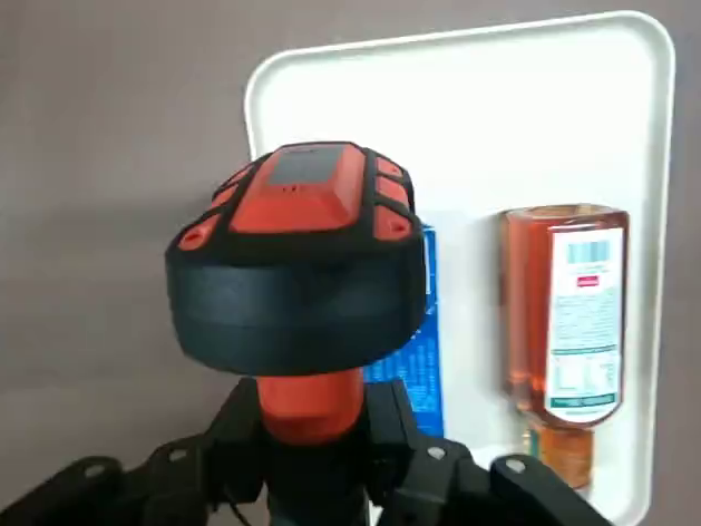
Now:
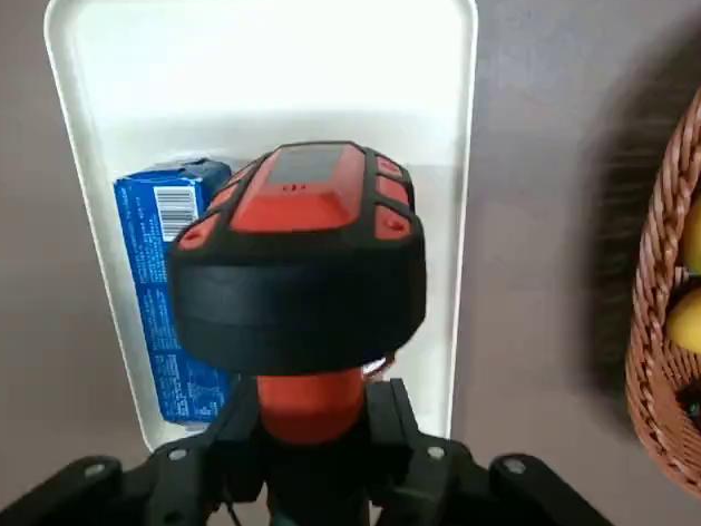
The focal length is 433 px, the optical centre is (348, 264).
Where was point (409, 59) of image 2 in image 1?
[597, 103]
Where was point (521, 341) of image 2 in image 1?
out of view
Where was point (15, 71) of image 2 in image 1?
[203, 145]
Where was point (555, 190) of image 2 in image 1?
out of view
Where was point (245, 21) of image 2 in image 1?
[439, 80]
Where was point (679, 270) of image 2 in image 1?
out of view
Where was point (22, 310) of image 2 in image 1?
[179, 389]
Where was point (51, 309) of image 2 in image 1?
[211, 385]
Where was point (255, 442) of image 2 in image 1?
on the gripper
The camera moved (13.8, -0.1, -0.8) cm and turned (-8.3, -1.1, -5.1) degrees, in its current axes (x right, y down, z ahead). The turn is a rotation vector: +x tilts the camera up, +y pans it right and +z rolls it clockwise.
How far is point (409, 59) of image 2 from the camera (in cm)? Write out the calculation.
Same point in image 1: (597, 103)
Lens distortion: small
With the camera's turn undone = (597, 103) rotated by (8.3, 1.1, 5.1) degrees = (642, 50)
Shift in x = 642 - 409 = 233 px
Pixels from centre = 642 - 348 = 294 px
Depth = (focal length · move right - pixels from centre · move ahead) / shift = (433 · 13.8 - 294 · (-0.8)) / 233 = (5975.4 - (-235.2)) / 233 = 6210.6 / 233 = 26.7 cm
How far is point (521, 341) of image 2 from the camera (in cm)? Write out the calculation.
Same point in image 1: out of view, so can't triangulate
Depth ≈ 32.6 cm
